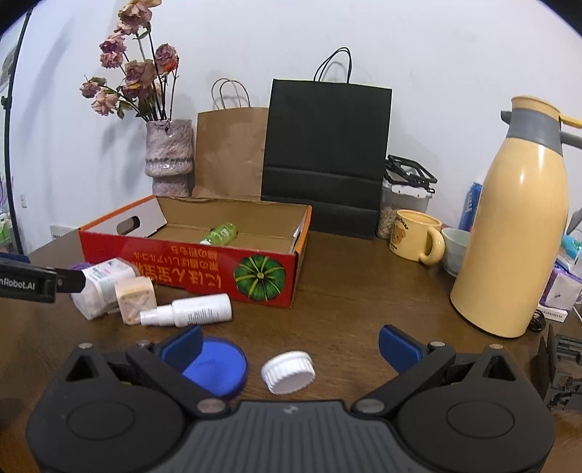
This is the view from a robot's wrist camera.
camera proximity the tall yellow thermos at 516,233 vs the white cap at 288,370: the white cap
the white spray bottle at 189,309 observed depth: 25.6 cm
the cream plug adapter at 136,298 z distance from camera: 24.9 cm
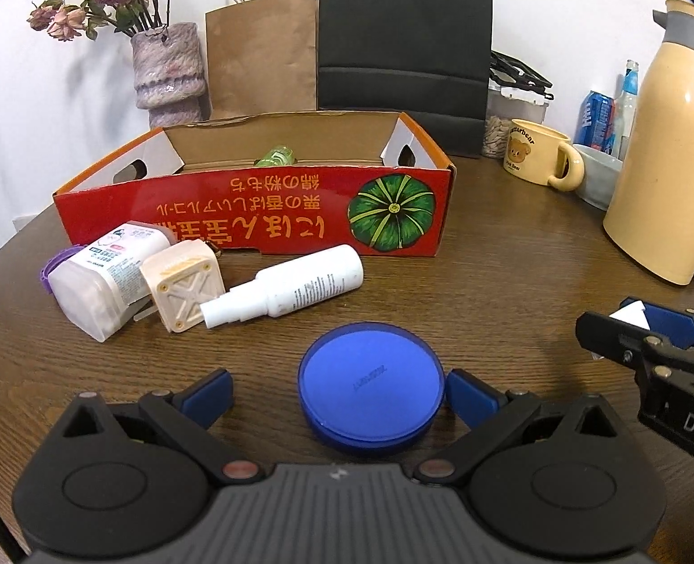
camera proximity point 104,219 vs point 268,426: point 268,426
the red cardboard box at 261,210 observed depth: 22.3 cm
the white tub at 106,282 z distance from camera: 15.9 cm
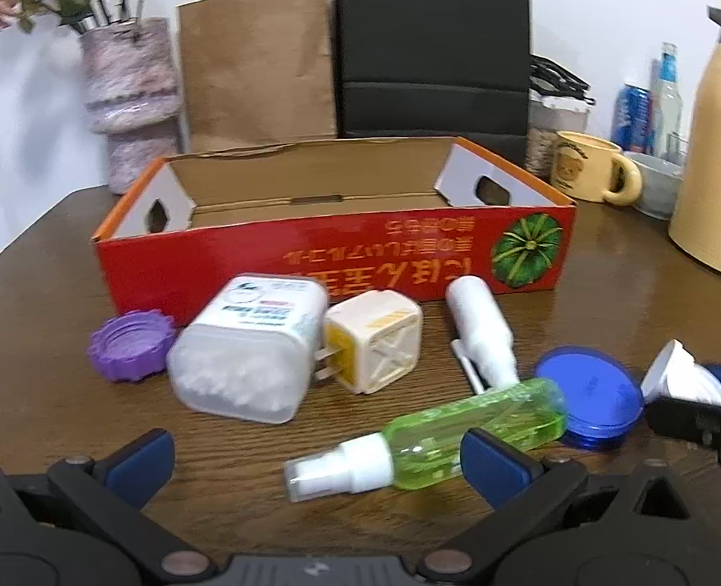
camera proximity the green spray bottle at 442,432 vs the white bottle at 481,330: the green spray bottle
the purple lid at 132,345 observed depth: 23.9 cm
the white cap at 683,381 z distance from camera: 19.0 cm
